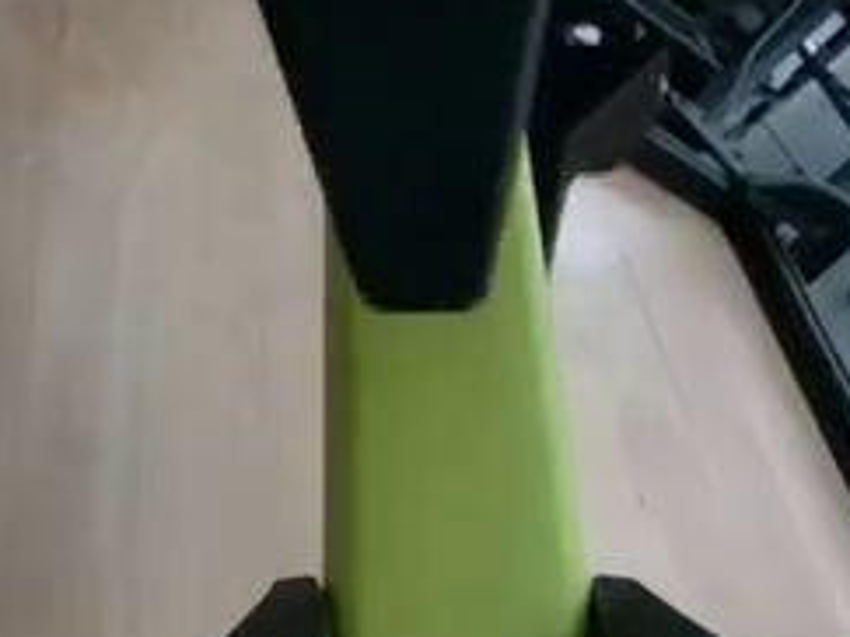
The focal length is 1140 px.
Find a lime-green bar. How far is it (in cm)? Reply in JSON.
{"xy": [452, 516], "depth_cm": 10.6}
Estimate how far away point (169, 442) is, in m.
0.279
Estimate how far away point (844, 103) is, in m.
3.610
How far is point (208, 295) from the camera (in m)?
0.323
